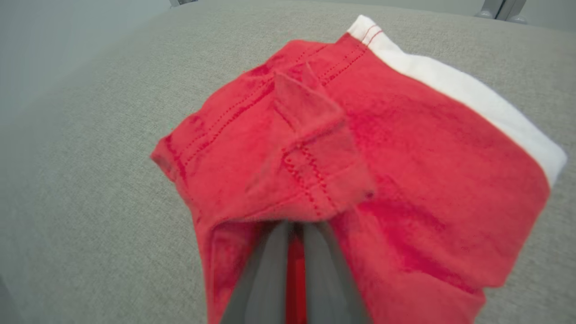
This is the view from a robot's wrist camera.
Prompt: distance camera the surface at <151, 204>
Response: about 16.1 centimeters

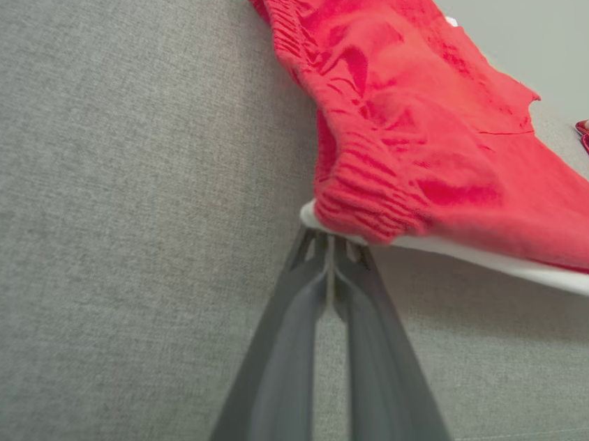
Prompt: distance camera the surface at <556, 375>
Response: about 19.7 centimeters

